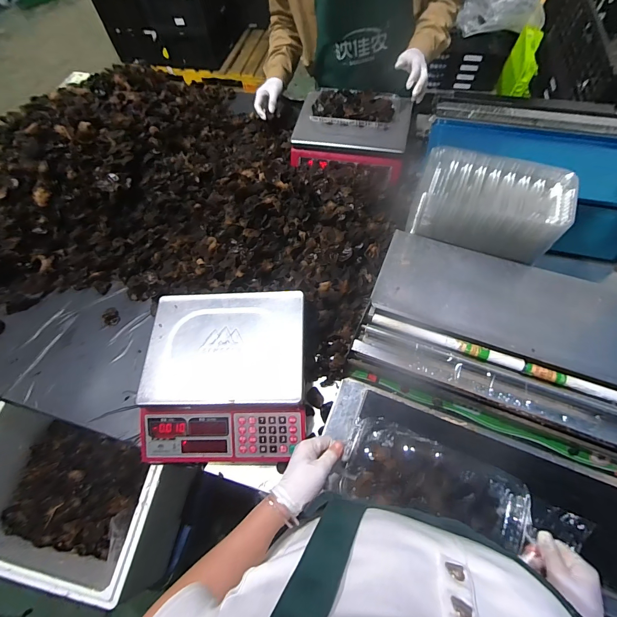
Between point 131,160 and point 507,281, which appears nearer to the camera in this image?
point 507,281

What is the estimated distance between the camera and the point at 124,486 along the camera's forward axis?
1012mm

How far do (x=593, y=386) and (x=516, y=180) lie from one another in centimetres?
35.3

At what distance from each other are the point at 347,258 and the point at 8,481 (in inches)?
48.21

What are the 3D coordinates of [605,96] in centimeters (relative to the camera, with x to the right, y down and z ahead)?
(80.8, -57.5, 90.9)

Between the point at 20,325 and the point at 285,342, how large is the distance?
2.172 ft

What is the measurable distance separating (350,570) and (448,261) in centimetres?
49.5

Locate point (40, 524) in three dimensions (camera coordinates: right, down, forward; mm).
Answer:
(-803, 647, 1002)

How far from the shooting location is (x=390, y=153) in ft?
2.81

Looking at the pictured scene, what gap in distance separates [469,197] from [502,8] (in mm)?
1647

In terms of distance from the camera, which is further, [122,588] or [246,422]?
[122,588]

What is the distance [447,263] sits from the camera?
1.948ft

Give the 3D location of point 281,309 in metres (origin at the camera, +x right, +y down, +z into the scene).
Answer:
(-0.052, 0.003, 0.641)

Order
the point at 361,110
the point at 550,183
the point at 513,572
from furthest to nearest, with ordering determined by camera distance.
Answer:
the point at 361,110 > the point at 550,183 > the point at 513,572

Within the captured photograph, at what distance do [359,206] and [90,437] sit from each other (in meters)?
1.11

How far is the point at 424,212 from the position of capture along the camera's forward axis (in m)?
0.61

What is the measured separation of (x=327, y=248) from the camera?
0.71 m

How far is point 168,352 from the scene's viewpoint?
24.37 inches

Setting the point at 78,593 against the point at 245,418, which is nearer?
the point at 245,418

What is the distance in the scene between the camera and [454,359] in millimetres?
515

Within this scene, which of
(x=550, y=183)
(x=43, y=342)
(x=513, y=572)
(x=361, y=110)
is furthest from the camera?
(x=361, y=110)

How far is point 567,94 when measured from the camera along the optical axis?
3.483 ft

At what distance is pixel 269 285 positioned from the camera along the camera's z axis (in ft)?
2.36
